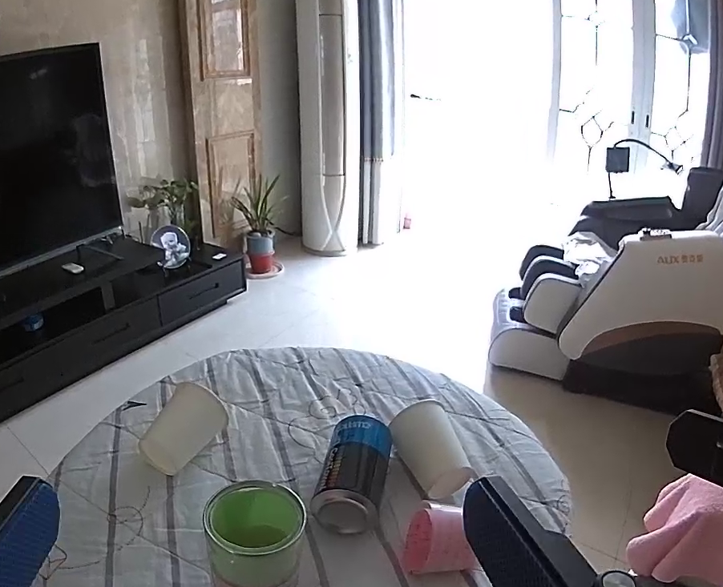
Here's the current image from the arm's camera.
The scene depth at the point at (x=378, y=189) is 10 ft.
From where the picture was taken, the point at (x=149, y=126) is about 7 ft away.
Measured from the camera, the point at (x=47, y=191) is 5 ft away.
The point at (x=138, y=186) sits 7 ft from the camera.
The camera's distance to the point at (x=644, y=153) comes out to 7 ft.
Out of the point at (x=94, y=585) and the point at (x=402, y=146), the one further from the camera is the point at (x=402, y=146).
A string stretched from the point at (x=149, y=126) to the point at (x=47, y=191) would measure 2 ft.
